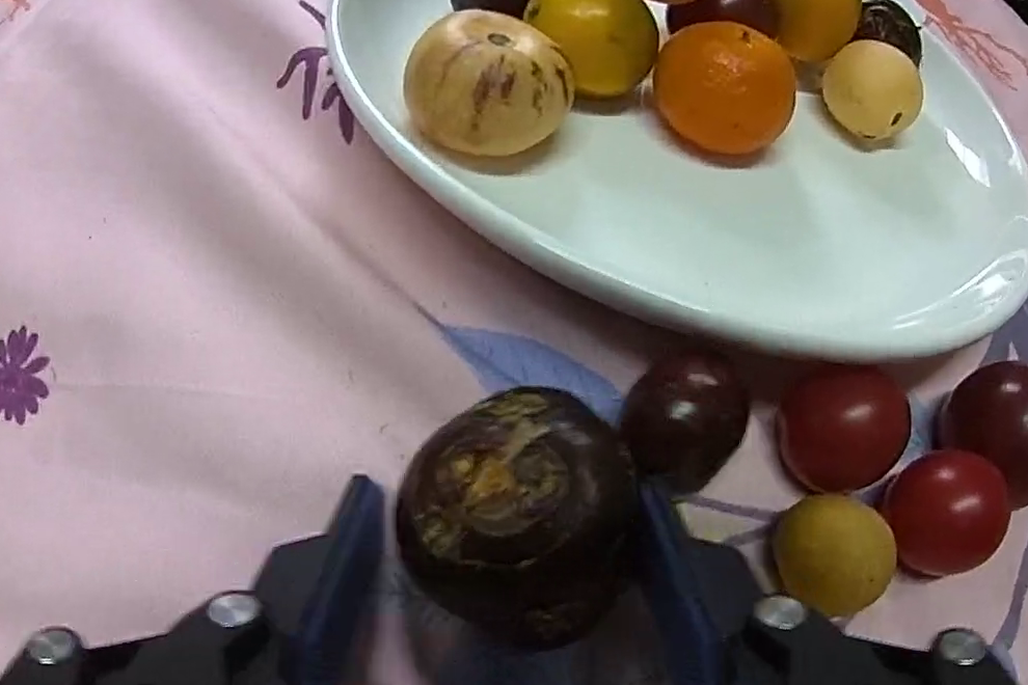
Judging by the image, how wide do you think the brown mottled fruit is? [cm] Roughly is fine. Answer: 4 cm
